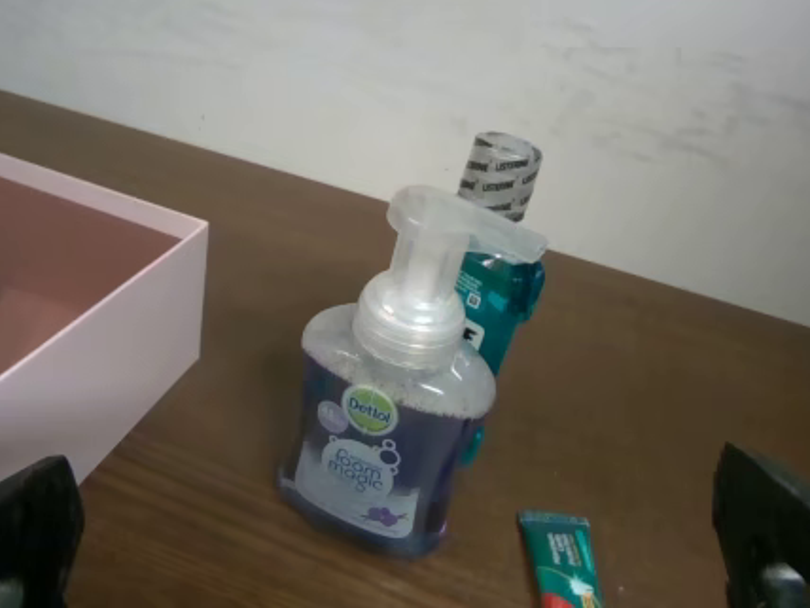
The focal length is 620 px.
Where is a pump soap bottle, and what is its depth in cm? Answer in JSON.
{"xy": [398, 381], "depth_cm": 23.7}
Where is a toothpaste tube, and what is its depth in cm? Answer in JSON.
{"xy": [553, 533], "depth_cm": 29.8}
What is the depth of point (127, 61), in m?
0.652
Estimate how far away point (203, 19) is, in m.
0.613
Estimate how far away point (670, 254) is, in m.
0.605
